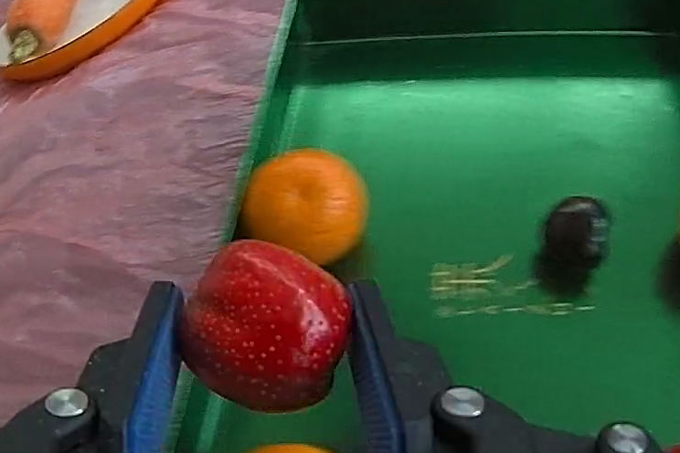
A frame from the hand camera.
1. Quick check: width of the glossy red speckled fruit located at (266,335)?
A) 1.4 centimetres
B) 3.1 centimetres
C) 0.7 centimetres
B
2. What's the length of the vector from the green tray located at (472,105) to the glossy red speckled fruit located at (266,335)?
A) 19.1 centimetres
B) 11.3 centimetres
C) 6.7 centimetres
A
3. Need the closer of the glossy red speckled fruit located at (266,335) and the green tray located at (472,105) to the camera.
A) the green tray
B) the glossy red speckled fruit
B
